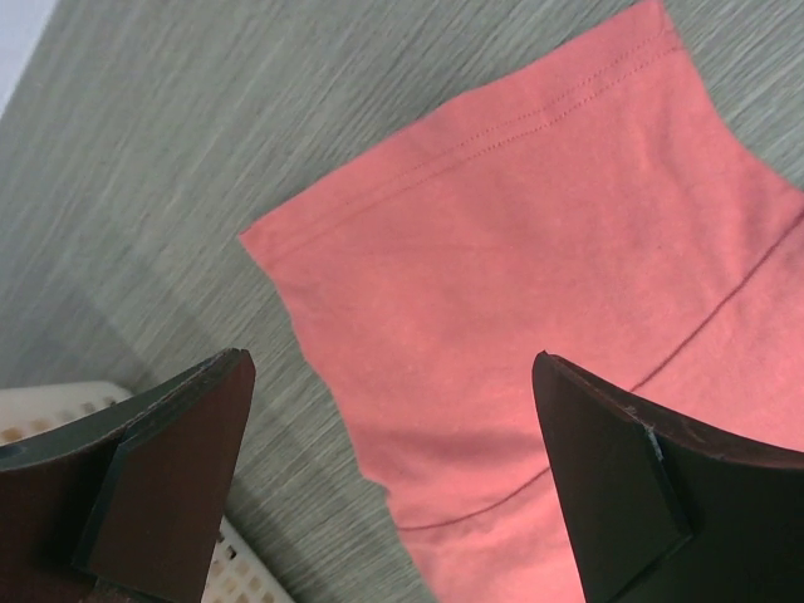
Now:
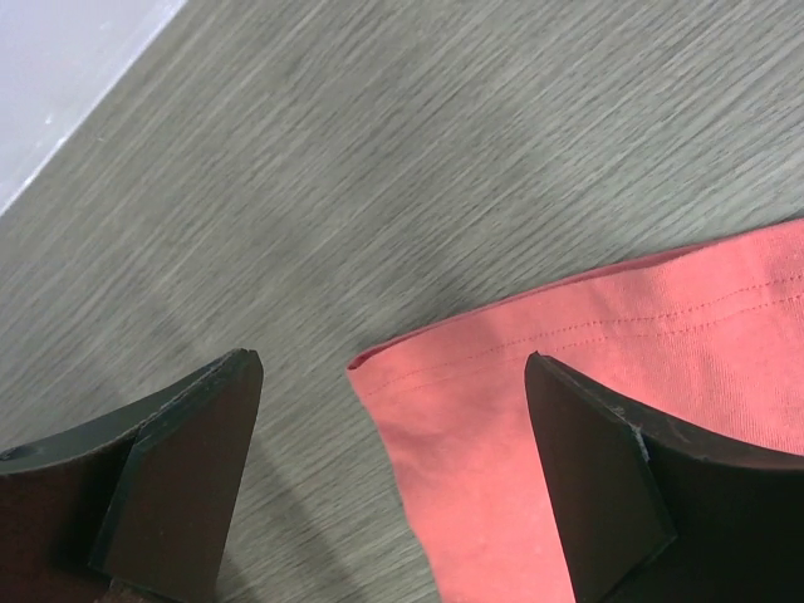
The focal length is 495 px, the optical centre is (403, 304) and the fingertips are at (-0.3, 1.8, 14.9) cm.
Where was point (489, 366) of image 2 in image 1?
[348, 218]
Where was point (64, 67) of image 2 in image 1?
out of view
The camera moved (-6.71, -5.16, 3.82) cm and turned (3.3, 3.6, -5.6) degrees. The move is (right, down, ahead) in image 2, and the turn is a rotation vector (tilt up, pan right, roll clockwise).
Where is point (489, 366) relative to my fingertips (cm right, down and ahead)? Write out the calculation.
Same point in image 1: (348, 218)
Lens distortion: small
With the camera's turn undone = (348, 218) rotated by (-3.3, -3.6, 5.6) degrees = (324, 240)
Shift in x = 324 - 489 = -165 px
Pixels from centre = 324 - 403 = -79 px
Depth = (focal length * move right - pixels from centre * move ahead) / shift = (495 * (-6.71) - (-79) * 3.82) / (-165) = (-3321.45 - (-301.78)) / (-165) = -3019.67 / (-165) = 18.3 cm
Right of the camera = (x - centre x) * depth / focal length = (489 - 403) * 18.3 / 495 = 3.2 cm
Down from the camera = (y - centre y) * depth / focal length = (366 - 304) * 18.3 / 495 = 2.3 cm
From the fingertips = (right, down, depth) - fingertips = (3.2, 2.3, 18.3) - (-0.3, 1.8, 14.9) = (3.5, 0.5, 3.4) cm
Between the fingers? no
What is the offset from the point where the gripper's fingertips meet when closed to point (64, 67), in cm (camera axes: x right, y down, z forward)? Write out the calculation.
Same point in image 1: out of view, so can't triangulate
Depth: about 19.7 cm
Right of the camera: about -13.7 cm
Down from the camera: about -9.6 cm
From the fingertips = (right, down, depth) - fingertips = (-13.7, -9.6, 19.7) - (-0.3, 1.8, 14.9) = (-13.4, -11.4, 4.8) cm
Between the fingers? no
